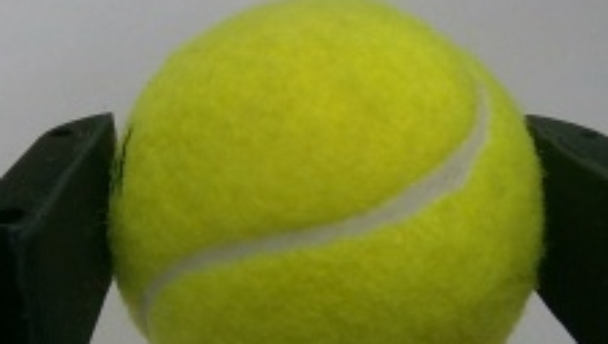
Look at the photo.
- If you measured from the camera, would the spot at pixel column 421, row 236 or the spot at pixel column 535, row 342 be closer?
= spot at pixel column 421, row 236
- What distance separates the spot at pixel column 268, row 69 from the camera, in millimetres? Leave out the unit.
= 65
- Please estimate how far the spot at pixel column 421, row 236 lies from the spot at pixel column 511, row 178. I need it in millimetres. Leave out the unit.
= 16
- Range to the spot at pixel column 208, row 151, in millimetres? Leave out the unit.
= 64
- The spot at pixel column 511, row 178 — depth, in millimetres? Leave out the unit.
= 71
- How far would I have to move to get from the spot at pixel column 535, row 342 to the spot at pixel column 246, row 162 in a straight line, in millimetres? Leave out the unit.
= 149
